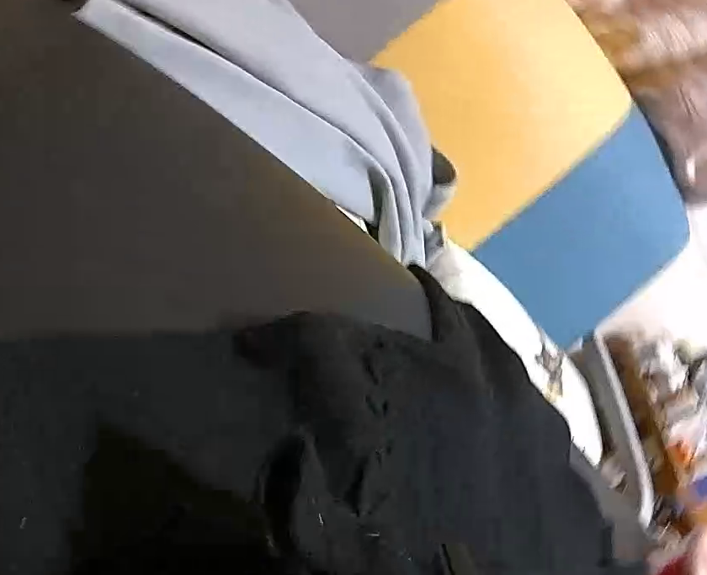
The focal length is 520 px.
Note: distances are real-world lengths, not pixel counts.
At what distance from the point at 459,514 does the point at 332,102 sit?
0.52m

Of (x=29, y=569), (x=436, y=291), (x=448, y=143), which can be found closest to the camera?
(x=29, y=569)

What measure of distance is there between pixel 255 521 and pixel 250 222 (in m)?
0.17

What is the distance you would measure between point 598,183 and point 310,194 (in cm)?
84.3

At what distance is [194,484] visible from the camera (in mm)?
162

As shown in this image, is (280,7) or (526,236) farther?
(526,236)

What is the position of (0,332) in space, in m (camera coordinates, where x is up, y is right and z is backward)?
(-0.008, -0.115, -0.140)

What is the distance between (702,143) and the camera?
0.94 metres

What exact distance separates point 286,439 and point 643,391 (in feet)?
4.87

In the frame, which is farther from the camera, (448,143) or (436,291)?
(448,143)

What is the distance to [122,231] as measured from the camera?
0.21 m

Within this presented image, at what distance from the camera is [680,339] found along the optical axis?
152.7 centimetres

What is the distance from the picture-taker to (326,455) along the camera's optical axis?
0.703 feet

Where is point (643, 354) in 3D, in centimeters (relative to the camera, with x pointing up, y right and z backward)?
(-17.1, 92.6, -146.1)

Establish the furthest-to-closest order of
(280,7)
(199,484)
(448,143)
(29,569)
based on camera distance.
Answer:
(448,143) > (280,7) > (199,484) > (29,569)

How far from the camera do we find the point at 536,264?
1.07m

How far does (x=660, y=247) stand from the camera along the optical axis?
1073mm

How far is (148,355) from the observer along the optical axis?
0.18 metres

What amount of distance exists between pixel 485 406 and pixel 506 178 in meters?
0.73

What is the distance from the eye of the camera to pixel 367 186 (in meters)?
0.65

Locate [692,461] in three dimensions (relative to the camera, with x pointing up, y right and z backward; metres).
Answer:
(-0.513, 1.126, -1.368)

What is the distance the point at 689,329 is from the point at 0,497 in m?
1.87

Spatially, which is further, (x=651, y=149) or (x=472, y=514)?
(x=651, y=149)
